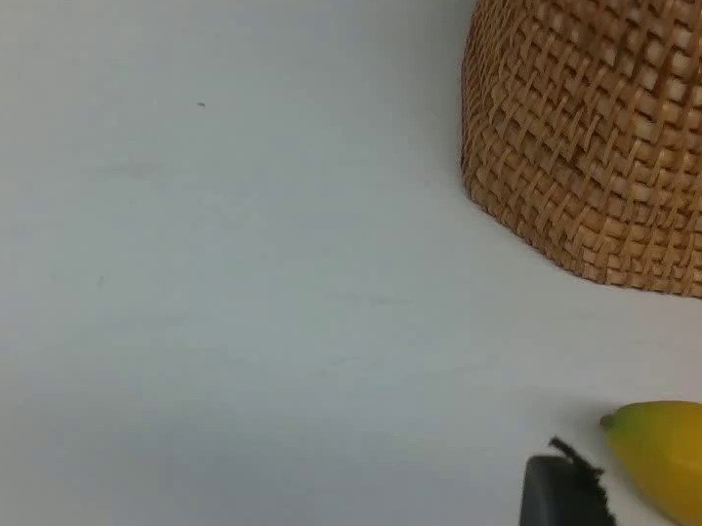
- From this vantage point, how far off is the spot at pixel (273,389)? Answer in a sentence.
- The spot at pixel (273,389) sits 25.2 cm from the camera.
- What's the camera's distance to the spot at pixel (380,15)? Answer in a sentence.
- The depth of the spot at pixel (380,15) is 42.2 cm.
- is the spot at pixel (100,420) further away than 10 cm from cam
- yes
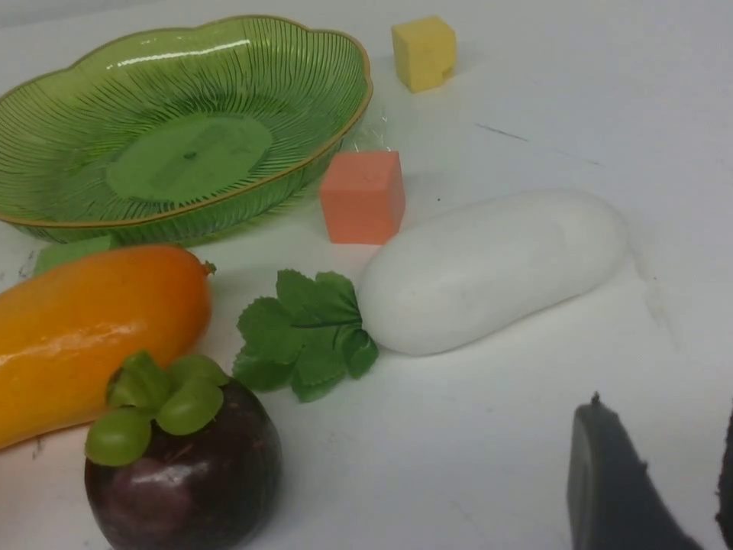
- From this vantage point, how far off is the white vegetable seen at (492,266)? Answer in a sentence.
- The white vegetable seen at (492,266) sits 28.7 cm from the camera.
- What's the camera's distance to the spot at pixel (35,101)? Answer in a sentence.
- The depth of the spot at pixel (35,101) is 49.2 cm.
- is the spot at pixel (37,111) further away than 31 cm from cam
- yes
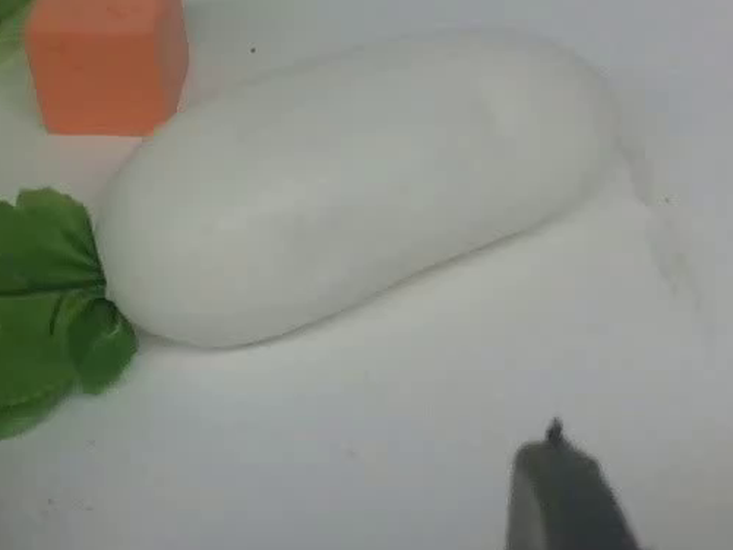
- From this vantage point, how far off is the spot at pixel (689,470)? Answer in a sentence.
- The spot at pixel (689,470) sits 28.2 cm from the camera.
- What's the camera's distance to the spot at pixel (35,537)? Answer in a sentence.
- The depth of the spot at pixel (35,537) is 27.0 cm.
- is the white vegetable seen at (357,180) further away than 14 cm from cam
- yes
